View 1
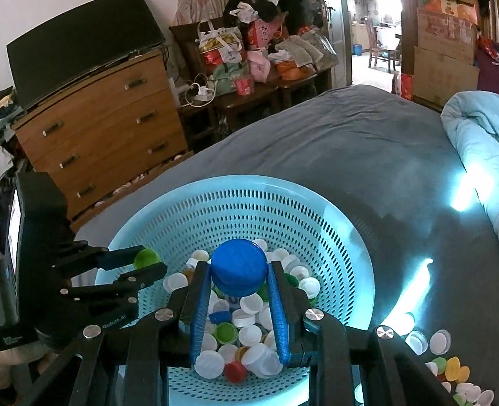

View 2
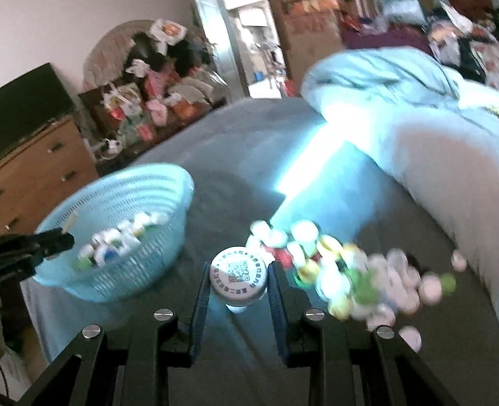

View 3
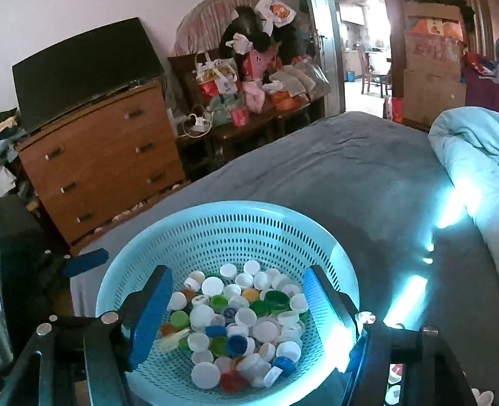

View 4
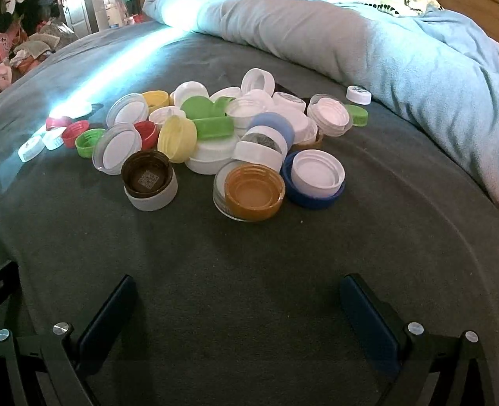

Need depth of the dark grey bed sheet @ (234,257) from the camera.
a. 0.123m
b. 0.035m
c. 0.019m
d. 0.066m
a
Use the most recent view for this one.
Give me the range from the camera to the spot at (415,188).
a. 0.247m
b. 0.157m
b
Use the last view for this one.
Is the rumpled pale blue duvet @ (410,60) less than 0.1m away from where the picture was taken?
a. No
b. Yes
a
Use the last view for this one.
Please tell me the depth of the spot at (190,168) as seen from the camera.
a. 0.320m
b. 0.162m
b
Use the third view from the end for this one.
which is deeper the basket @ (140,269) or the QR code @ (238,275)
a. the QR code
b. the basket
b
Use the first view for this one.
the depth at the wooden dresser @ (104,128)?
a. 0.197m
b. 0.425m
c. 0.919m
c
